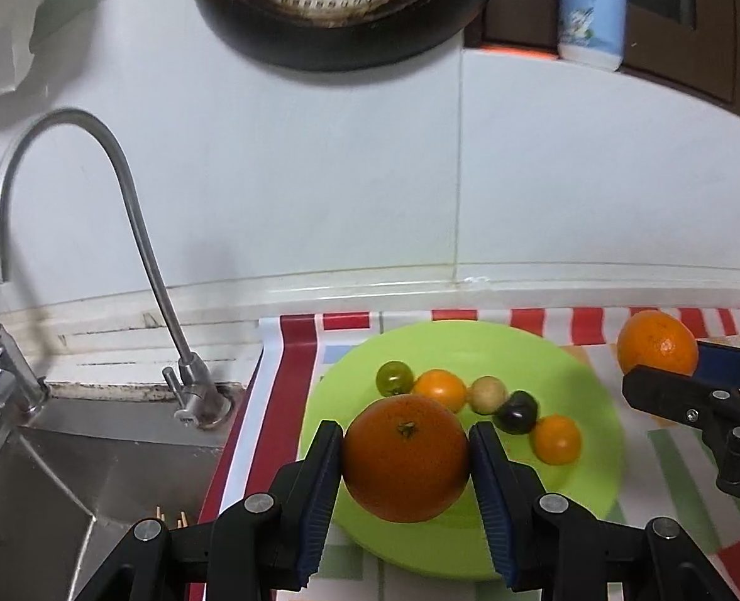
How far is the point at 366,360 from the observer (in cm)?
29.9

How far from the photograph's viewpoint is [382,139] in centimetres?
27.8

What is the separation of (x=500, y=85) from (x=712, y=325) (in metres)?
0.35

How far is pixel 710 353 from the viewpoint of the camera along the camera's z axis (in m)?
0.12

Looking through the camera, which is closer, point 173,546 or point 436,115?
point 173,546

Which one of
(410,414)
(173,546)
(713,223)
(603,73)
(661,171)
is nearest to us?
(173,546)

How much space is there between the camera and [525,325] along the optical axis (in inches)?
13.05

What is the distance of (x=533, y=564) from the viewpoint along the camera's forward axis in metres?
0.05

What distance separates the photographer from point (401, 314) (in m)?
0.34

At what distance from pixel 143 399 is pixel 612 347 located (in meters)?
0.45

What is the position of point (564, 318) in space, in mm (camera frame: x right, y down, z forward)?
(182, 15, 330)

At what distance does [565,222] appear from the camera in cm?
30.9

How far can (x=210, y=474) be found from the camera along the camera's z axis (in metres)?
0.26

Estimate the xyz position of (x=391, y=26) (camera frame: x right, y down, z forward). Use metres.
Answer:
(0.009, -0.179, 0.205)

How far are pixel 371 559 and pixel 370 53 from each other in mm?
316

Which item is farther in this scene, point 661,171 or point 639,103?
point 661,171

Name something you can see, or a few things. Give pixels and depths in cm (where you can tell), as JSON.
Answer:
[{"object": "green plate", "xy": [590, 403], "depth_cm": 24.0}, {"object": "striped cloth", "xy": [683, 477], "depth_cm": 18.4}, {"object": "steel sink", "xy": [33, 491]}, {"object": "curved tap", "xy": [141, 233], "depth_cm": 21.5}]

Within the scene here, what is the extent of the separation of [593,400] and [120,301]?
0.45 metres
